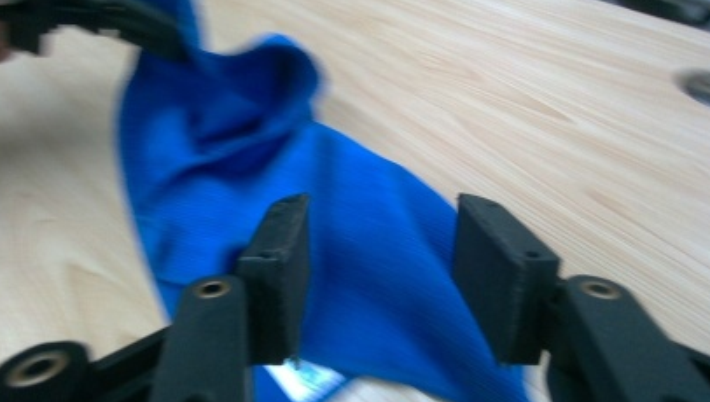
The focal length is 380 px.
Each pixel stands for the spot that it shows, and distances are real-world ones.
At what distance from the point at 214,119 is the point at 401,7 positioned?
0.230m

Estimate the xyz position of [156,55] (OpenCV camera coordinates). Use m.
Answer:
(-0.112, -0.082, 0.211)

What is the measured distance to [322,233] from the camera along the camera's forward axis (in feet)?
0.604

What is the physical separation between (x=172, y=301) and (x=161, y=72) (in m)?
0.134

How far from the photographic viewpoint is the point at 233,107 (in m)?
0.228

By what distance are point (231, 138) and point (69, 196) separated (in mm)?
103

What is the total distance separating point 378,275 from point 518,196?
10.3 cm

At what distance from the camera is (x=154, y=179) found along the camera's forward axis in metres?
0.216

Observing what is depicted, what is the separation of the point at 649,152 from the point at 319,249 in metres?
0.216

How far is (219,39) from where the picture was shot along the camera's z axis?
332 mm

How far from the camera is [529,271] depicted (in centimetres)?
7.0

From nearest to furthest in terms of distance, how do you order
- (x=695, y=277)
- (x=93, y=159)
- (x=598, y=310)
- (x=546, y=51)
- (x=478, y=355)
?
(x=598, y=310)
(x=478, y=355)
(x=695, y=277)
(x=93, y=159)
(x=546, y=51)

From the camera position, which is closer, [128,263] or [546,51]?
[128,263]

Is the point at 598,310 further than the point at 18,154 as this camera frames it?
No

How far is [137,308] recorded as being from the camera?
0.591ft

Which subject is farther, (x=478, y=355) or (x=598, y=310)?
(x=478, y=355)

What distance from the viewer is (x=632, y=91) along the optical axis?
277 mm

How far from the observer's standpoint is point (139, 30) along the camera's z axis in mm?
196

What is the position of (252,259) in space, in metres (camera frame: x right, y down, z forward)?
(-0.019, 0.011, 0.070)

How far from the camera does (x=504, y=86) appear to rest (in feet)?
0.927

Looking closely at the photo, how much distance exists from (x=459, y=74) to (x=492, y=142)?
76 millimetres

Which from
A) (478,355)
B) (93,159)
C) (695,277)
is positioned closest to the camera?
(478,355)

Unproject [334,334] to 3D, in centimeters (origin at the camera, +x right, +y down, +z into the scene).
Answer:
(-0.9, 5.9, 16.7)
